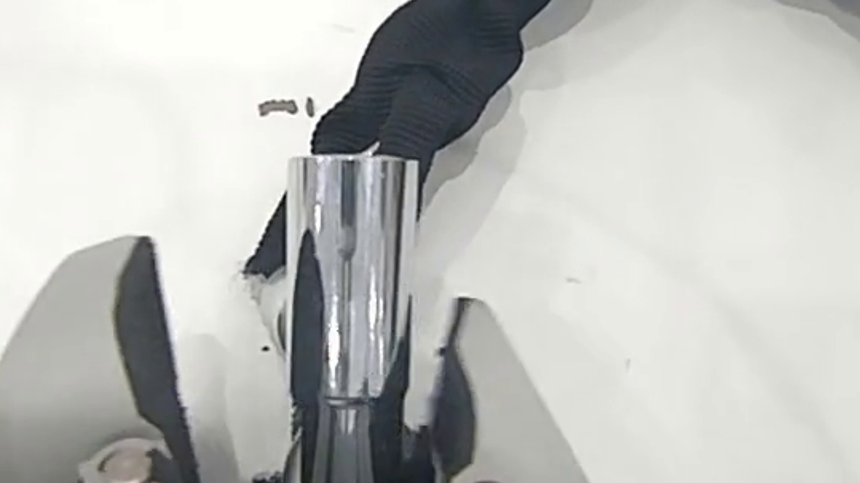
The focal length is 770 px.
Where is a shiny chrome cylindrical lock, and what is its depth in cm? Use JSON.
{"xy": [350, 208], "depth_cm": 11.1}
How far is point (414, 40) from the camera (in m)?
0.142
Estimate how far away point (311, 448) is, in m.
0.112
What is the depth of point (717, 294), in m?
0.134
